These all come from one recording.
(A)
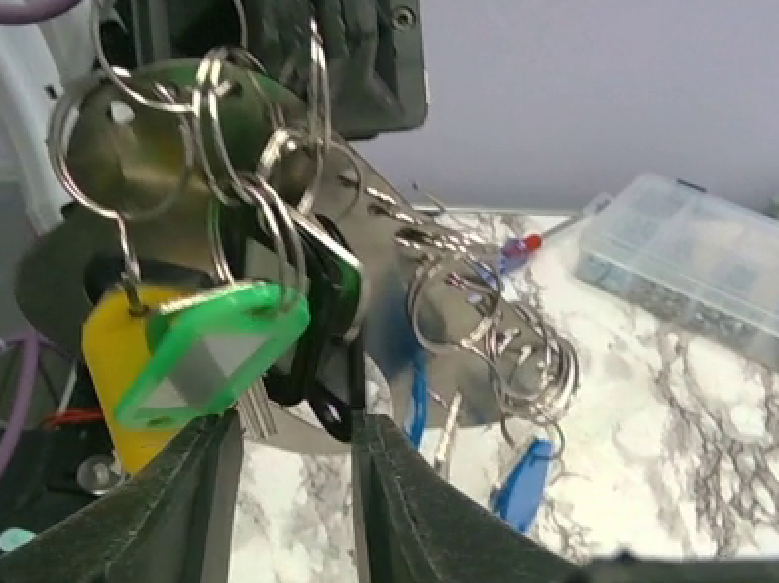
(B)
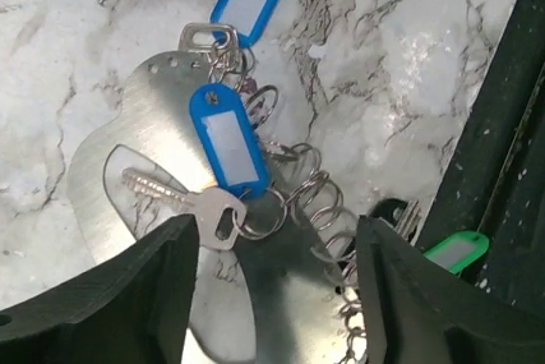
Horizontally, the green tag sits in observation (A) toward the left.
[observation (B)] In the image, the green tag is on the right.
